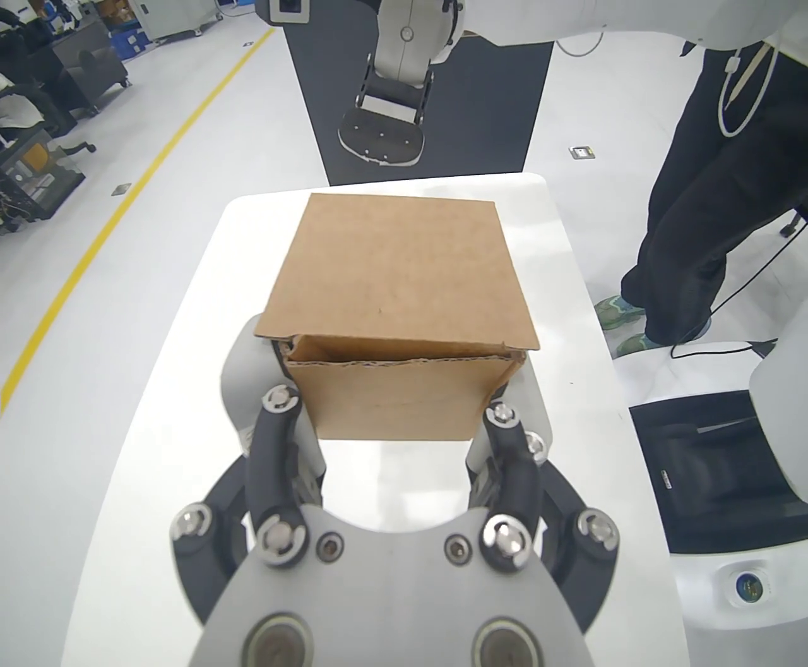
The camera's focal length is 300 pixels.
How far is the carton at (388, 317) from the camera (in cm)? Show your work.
Actual size ≈ 8.2 cm
Edges: (262, 314), (531, 322)
Size in the image = √((531 - 262)² + (322 - 314)²) = 269 px
Depth = focal length · actual size / size in the image = 300 · 8.2 / 269 = 9.1 cm
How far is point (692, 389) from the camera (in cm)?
63.5
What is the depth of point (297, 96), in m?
2.397
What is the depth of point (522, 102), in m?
0.896
